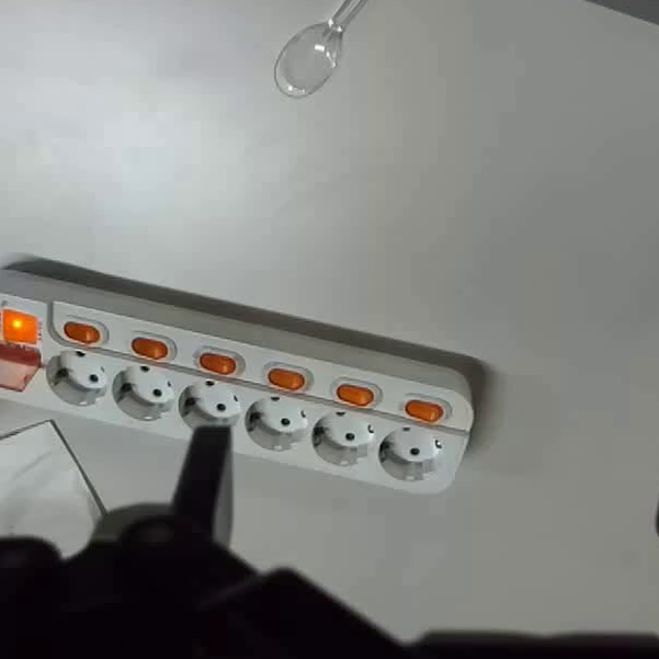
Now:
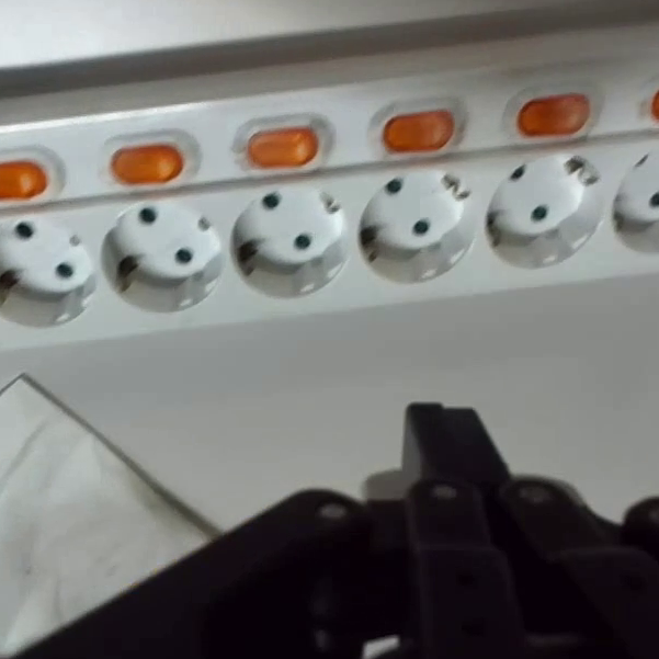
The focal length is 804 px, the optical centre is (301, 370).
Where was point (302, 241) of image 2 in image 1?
[220, 407]
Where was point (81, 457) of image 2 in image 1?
[66, 477]
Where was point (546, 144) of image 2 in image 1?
[349, 406]
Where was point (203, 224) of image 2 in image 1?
[168, 383]
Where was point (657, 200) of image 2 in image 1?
[414, 451]
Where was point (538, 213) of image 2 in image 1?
[349, 436]
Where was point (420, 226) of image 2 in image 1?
[284, 421]
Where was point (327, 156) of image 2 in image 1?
[239, 374]
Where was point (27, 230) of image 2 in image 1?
[81, 354]
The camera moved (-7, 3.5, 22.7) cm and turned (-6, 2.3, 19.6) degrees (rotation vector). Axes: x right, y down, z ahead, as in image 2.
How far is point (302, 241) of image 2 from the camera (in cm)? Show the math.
In image 1: (220, 407)
Lens distortion: small
With the camera's turn undone = (220, 407) rotated by (6, -2.3, -19.6) degrees = (191, 355)
Shift in y = 355 - 241 = 114 px
Pixels from centre = 355 - 370 = -15 px
Depth = (focal length * move down - pixels from centre * move ahead) / shift = (804 * 3.5 - (-15) * 22.7) / 114 = (2814 - (-340.5)) / 114 = 3154.5 / 114 = 27.7 cm
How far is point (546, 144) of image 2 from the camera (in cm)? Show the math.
In image 1: (349, 406)
Lens distortion: small
With the camera's turn undone = (349, 406) rotated by (6, -2.3, -19.6) degrees = (312, 311)
Shift in x = 312 - 546 = -234 px
Pixels from centre = 312 - 301 = 11 px
Depth = (focal length * move right - pixels from centre * move ahead) / shift = (804 * (-7) - 11 * 22.7) / (-234) = (-5628 - 249.7) / (-234) = -5877.7 / (-234) = 25.1 cm
